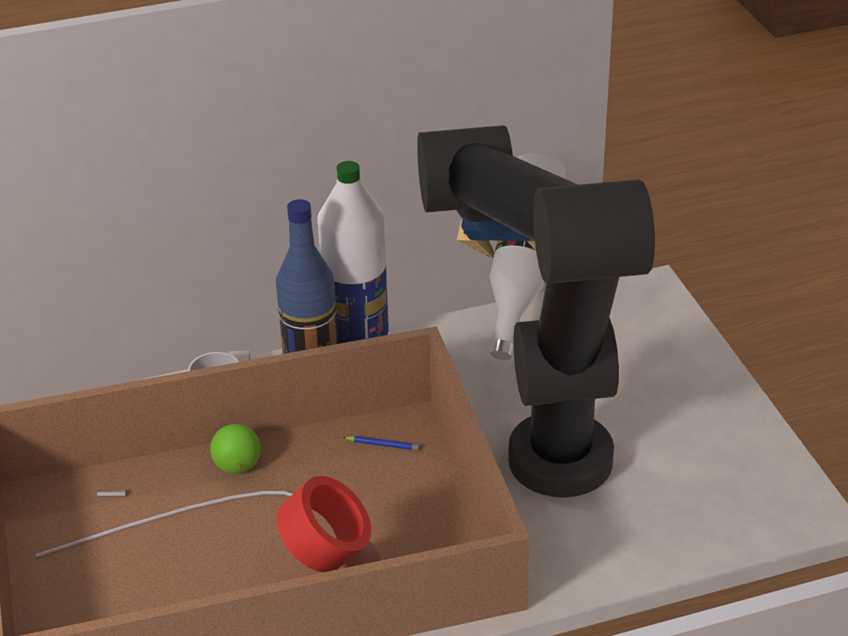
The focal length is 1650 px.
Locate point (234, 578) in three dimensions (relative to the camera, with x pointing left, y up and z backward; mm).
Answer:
(228, -314, -1983)

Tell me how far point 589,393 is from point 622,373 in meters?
0.28

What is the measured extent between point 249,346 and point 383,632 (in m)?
0.86

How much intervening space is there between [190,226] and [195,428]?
17.56 inches

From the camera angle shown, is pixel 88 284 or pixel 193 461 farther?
pixel 88 284

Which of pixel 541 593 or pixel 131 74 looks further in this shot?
pixel 131 74

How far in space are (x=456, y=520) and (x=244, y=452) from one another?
283 mm

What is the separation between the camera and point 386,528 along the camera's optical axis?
2043 mm

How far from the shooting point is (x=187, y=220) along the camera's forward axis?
2.48 metres

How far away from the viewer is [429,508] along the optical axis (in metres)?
2.07

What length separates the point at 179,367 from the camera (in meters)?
2.64

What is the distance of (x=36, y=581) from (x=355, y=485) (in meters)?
0.41

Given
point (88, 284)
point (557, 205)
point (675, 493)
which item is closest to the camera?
point (557, 205)

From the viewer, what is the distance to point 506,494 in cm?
192.1

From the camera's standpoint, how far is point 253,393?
2.14 metres

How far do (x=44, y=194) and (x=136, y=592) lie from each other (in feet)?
2.24

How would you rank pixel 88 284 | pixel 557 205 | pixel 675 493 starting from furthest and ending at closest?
pixel 88 284 → pixel 675 493 → pixel 557 205

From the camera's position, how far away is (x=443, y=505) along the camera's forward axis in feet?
6.80

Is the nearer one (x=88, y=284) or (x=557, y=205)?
(x=557, y=205)

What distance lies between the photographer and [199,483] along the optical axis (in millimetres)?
2113

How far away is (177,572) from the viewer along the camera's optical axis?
199.2cm

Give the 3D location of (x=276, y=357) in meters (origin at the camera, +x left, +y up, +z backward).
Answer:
(0.190, -0.051, -2.125)

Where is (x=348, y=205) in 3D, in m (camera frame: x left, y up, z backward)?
(0.098, 0.146, -2.130)
